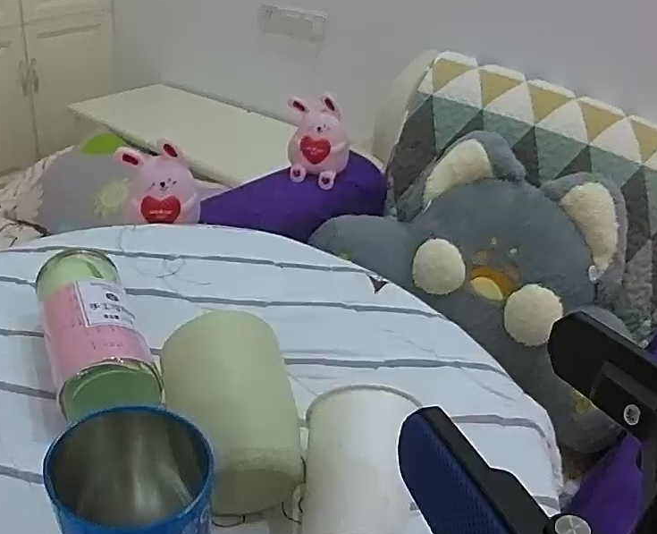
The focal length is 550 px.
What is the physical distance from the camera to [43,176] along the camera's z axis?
1305 millimetres

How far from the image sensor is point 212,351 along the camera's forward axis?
0.31m

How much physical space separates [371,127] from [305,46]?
301 mm

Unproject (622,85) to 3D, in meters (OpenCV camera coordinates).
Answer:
(0.620, -0.342, 0.960)

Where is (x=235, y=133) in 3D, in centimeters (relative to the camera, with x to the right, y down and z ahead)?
(-25.2, -37.2, 149.8)

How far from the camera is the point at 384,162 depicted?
44.45 inches

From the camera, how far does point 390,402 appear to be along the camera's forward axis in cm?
29.5

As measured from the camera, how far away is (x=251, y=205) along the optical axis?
0.91m

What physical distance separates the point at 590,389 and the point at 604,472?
1.956 feet

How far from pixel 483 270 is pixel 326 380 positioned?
0.54 metres

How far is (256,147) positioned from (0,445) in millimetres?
1226

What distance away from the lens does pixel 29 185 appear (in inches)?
54.40

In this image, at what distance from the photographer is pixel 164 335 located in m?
0.41

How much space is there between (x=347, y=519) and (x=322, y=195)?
782 millimetres

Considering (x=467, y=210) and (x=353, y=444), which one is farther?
(x=467, y=210)

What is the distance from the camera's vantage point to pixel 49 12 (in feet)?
5.60

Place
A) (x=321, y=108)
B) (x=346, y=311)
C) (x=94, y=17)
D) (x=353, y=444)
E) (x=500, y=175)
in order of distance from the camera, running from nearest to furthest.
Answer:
1. (x=353, y=444)
2. (x=346, y=311)
3. (x=500, y=175)
4. (x=321, y=108)
5. (x=94, y=17)

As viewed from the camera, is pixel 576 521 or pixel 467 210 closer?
pixel 576 521

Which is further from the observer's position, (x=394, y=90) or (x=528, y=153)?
(x=394, y=90)

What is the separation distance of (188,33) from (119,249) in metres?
1.45

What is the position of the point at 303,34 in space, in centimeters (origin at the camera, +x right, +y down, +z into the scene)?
(-4.2, -63.1, 142.3)

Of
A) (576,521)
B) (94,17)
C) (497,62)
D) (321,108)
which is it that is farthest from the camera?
(94,17)

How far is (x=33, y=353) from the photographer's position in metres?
0.37
